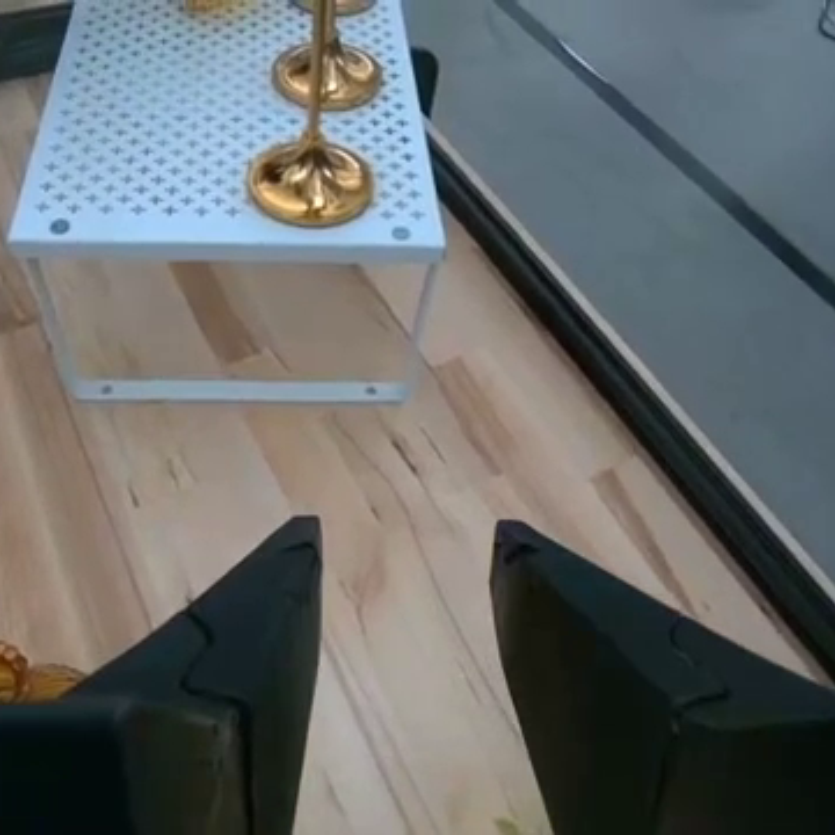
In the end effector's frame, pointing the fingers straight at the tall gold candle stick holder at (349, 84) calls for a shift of 0.4cm left and 8.7cm up.
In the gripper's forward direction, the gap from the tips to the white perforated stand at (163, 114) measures 36.9cm.
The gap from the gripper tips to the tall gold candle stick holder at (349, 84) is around 40.1cm.
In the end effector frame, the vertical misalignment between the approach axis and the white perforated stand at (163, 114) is 7.0cm up.
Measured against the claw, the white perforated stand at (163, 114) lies left.
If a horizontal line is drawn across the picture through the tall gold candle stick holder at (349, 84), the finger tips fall below it.
